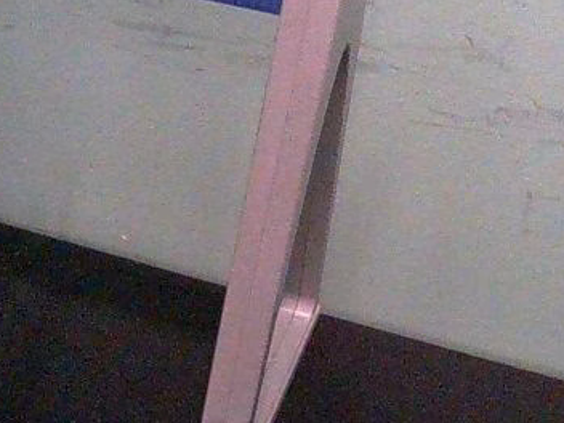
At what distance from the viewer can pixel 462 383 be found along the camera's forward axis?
0.38 meters

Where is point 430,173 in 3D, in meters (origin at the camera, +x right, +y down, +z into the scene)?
(0.087, -0.021, 0.374)

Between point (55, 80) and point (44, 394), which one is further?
point (55, 80)

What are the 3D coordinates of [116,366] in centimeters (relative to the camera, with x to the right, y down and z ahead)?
(-9.4, 8.8, 35.0)

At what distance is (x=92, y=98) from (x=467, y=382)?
29.9 cm

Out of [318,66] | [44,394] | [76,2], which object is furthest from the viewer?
[76,2]

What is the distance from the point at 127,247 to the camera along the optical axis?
459mm

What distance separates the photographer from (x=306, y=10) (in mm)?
230

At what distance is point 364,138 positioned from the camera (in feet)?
1.24

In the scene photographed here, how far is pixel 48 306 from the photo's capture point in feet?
1.27

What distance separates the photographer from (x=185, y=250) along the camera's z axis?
44.6 centimetres

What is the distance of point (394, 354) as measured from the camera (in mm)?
393

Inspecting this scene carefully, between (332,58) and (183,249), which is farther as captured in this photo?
(183,249)

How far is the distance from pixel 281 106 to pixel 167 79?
18.2 cm

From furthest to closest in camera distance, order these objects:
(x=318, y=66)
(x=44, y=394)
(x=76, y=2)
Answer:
(x=76, y=2)
(x=44, y=394)
(x=318, y=66)

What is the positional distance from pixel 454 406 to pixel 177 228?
217 millimetres

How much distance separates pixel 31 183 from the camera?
0.46m

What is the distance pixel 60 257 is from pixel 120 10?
17.0 centimetres

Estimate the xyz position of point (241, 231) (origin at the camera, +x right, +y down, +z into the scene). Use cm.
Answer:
(-1.6, 0.8, 25.0)

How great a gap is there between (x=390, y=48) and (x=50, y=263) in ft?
0.86

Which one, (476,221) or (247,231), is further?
(476,221)

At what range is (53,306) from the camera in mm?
388

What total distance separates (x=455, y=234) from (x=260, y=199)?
18.0 cm
